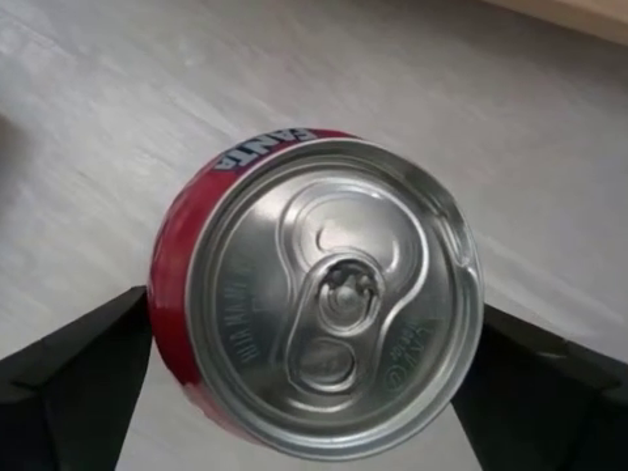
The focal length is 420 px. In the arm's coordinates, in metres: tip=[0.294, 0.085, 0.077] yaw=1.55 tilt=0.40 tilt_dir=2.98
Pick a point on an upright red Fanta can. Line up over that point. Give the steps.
Upright red Fanta can: pixel (315, 295)
Where the gripper would land: (294, 307)
Offset right in the picture ~ -0.001 m
Offset up in the picture ~ 0.006 m
Picture right, in the arm's axes = (cos(yaw), sin(yaw)) = (cos(1.55), sin(1.55)) = (0.021, 1.000)
Picture up, in the arm's axes = (-sin(yaw), cos(yaw)) = (-1.000, 0.021)
Move = offset right * picture right + offset up * picture up = -0.001 * (0.021, 1.000) + 0.006 * (-1.000, 0.021) = (-0.006, -0.001) m
Goal = tip + move = (0.294, 0.085) + (-0.006, -0.001) = (0.288, 0.084) m
Distance to move = sqrt((-0.006)**2 + (-0.001)**2) = 0.006 m
Lined up to begin with (within 0.02 m)? 0.006 < 0.02, so yes
